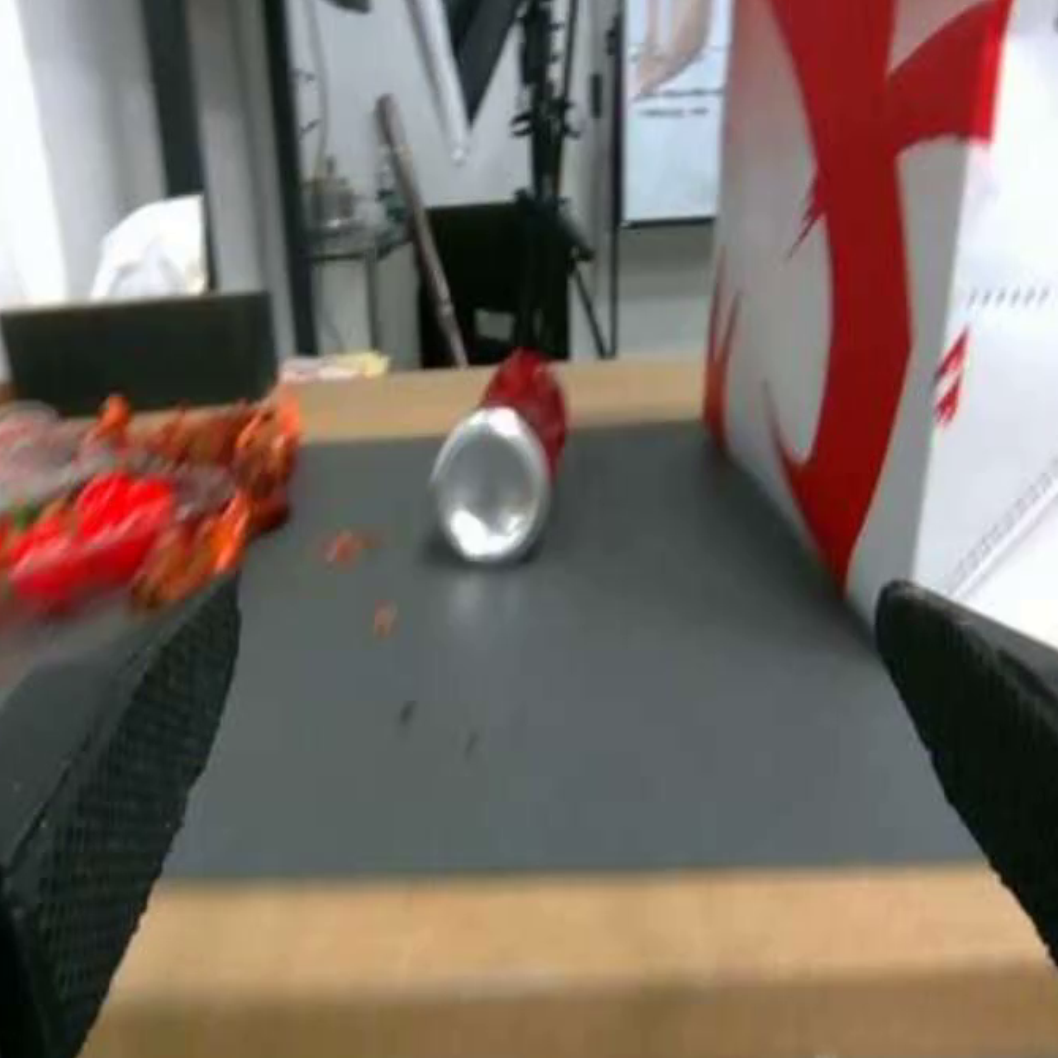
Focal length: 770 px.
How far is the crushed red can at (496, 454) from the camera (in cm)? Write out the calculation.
Real span ≈ 5.3 cm
Endpoints: (443, 443), (555, 468)
Span in pixels = √((555 - 443)² + (468 - 443)²) = 115 px
Distance = focal length · real span / span in pixels = 770 · 5.3 / 115 = 35.5 cm
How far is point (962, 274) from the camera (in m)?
0.235
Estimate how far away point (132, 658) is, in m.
0.093
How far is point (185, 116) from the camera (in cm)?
87.8
